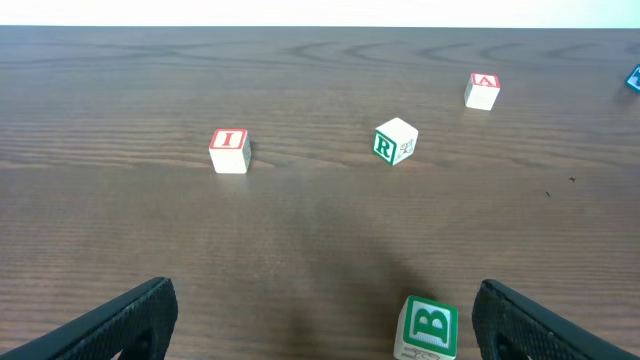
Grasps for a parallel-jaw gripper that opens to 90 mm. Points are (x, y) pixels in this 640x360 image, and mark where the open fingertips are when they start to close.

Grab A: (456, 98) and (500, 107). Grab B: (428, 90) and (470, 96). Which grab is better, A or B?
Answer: A

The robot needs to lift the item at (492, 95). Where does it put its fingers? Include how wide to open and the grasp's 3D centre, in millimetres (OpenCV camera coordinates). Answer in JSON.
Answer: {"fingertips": [[455, 94], [501, 101]], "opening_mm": 53, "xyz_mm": [190, -101, 394]}

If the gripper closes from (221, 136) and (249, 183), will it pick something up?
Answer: Yes

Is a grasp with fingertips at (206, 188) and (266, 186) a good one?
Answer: No

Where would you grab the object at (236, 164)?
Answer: [[206, 157], [260, 158]]

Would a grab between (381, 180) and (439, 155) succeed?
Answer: No

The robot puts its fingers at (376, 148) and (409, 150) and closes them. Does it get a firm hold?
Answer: No

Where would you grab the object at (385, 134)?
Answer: [[358, 149], [426, 149]]

